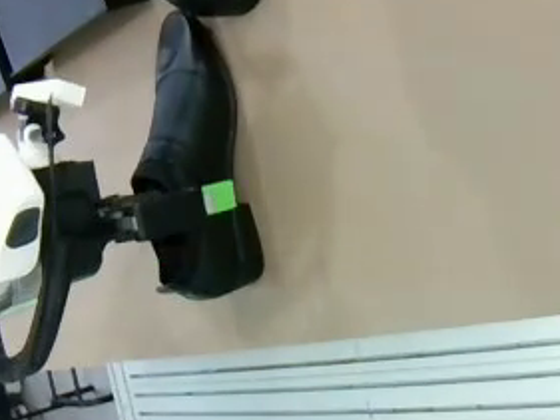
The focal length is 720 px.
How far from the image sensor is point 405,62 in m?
0.55

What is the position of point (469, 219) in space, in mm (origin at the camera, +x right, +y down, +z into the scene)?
(140, 7, 525)

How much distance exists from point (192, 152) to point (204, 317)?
197mm

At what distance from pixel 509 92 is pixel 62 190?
323 millimetres

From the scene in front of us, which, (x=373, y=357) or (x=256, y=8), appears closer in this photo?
(x=256, y=8)

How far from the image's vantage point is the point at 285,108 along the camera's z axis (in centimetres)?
63.7

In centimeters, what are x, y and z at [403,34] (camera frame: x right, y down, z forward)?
(9.4, -13.7, 54.8)

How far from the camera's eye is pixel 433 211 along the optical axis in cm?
54.6

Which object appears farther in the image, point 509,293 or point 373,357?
point 373,357

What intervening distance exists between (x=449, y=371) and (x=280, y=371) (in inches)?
9.56

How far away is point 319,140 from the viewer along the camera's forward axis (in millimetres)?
615

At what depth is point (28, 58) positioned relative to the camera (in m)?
0.81

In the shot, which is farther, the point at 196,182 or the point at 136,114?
the point at 136,114

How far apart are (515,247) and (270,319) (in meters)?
0.26

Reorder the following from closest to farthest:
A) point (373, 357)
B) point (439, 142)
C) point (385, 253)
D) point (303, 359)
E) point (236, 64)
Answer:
point (439, 142) < point (385, 253) < point (236, 64) < point (373, 357) < point (303, 359)

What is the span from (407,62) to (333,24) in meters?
0.08

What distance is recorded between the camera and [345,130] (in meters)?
0.60

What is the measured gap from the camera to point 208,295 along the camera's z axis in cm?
63.8

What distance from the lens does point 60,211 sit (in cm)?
48.9

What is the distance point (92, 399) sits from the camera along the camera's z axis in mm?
2546

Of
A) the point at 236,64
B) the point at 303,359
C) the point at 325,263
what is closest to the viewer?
the point at 325,263

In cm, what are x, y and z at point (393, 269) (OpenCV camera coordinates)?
(9.1, 4.8, 57.7)

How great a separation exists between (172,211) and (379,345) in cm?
31.4
